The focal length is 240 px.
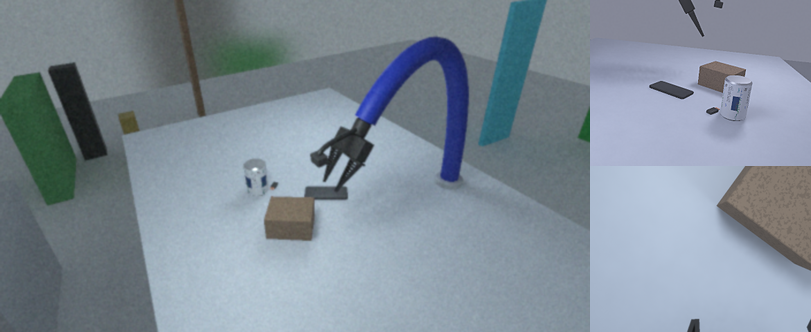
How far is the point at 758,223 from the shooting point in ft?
0.653

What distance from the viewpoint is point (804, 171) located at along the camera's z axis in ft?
0.642

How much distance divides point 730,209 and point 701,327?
0.146m

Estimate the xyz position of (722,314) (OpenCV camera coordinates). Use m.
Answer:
(0.026, 0.077, 0.283)

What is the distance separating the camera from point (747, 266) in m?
0.277

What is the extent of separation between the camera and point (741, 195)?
19.5 cm

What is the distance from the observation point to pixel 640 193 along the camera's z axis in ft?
0.853

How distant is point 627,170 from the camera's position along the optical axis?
0.256 metres

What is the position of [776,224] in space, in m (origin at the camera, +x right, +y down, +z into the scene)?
(0.063, -0.021, 0.200)

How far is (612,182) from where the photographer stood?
10.11 inches

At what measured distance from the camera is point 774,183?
19.5 cm

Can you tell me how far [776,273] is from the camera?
28.0 cm

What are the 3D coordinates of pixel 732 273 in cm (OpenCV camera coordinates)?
(3.7, 2.8, 27.7)
